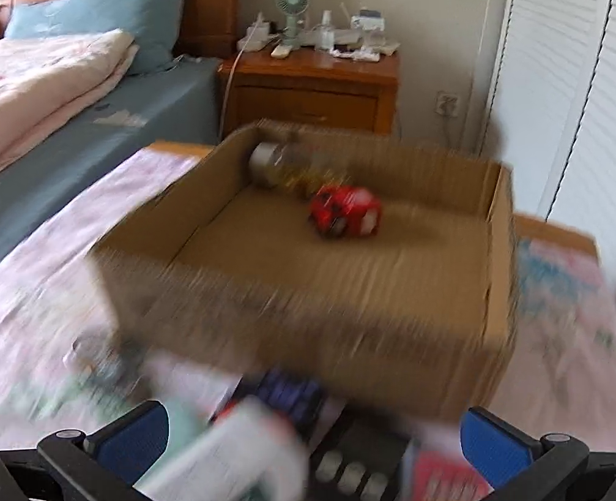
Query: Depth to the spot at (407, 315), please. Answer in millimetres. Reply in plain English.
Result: The spot at (407, 315) appears at a camera distance of 314 millimetres.
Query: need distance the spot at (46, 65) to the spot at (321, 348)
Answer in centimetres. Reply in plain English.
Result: Going straight from the spot at (46, 65) to the spot at (321, 348) covers 111.0 centimetres.
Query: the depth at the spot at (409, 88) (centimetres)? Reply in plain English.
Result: Looking through the camera, the spot at (409, 88) is about 150.3 centimetres away.
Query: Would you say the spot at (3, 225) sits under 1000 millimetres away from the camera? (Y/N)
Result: Y
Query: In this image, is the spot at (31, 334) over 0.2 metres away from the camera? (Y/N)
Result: Y
